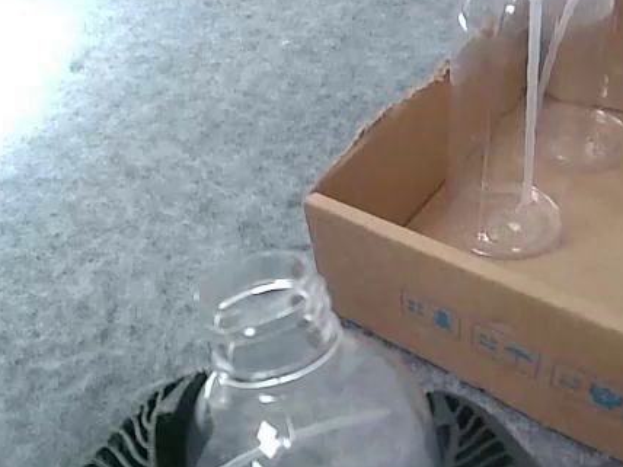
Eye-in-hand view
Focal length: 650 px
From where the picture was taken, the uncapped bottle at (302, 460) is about 0.112 metres away.
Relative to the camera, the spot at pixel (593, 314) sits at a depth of 0.150 metres.
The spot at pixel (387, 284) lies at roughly 0.193 metres from the camera.
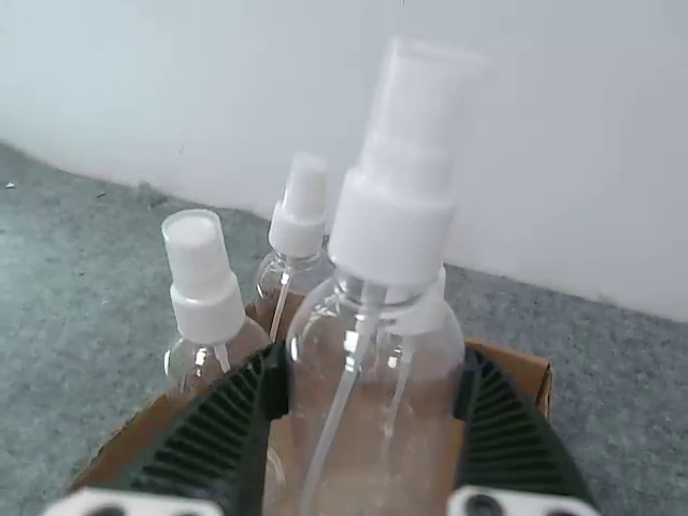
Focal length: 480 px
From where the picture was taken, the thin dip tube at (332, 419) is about 0.113 metres away.
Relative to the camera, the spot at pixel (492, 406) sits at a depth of 0.101 metres.
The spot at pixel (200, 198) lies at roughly 0.475 metres from the camera.
